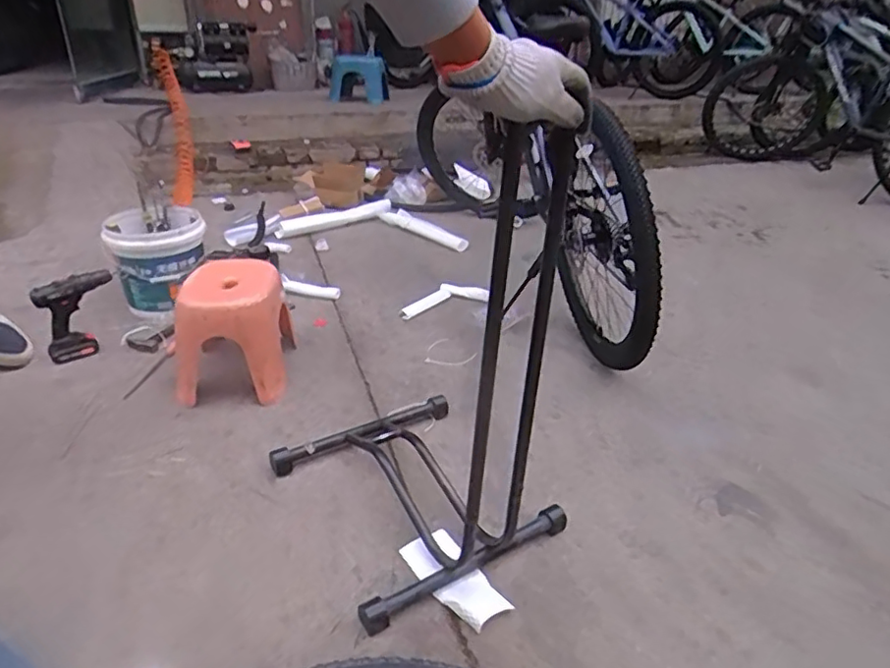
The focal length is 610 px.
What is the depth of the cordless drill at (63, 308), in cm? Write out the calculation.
Edges: (31, 302), (112, 274)
Physical size ≈ 21.7 cm
Size in the image = √((112 - 31)² + (302 - 274)²) = 86 px
Distance from the camera = focal length × physical size / size in the image = 610 × 21.7 / 86 = 153.9 cm
